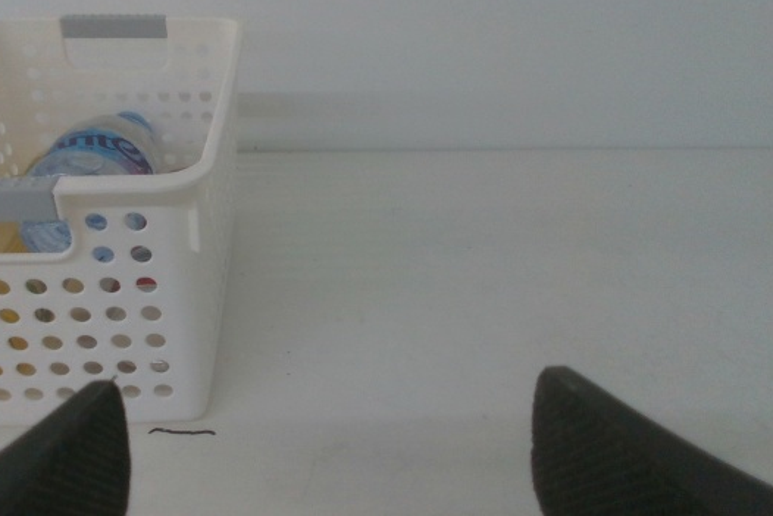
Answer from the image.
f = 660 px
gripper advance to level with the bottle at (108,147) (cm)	26.5
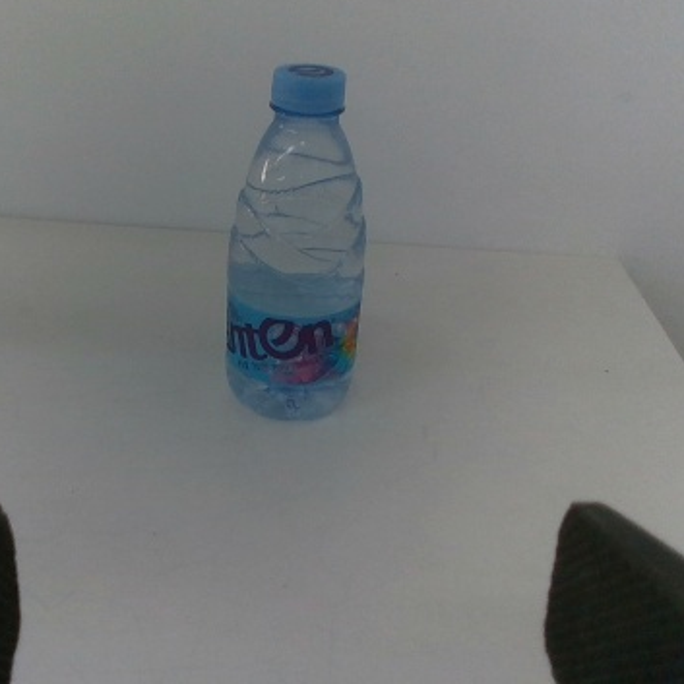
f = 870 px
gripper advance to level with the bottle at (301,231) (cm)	28.2
